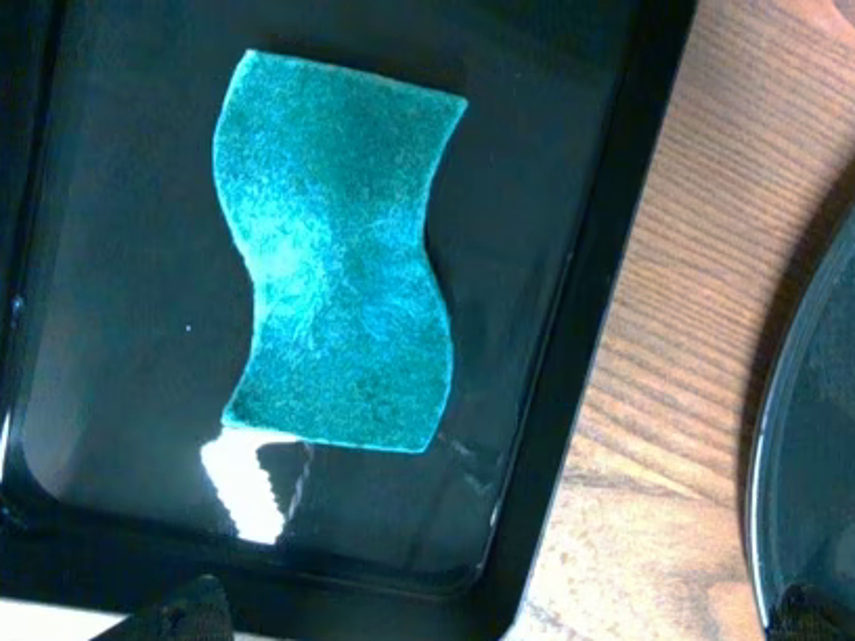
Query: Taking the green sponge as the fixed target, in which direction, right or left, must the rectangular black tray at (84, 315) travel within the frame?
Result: right
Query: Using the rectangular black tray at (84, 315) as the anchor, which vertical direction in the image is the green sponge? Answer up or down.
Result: up
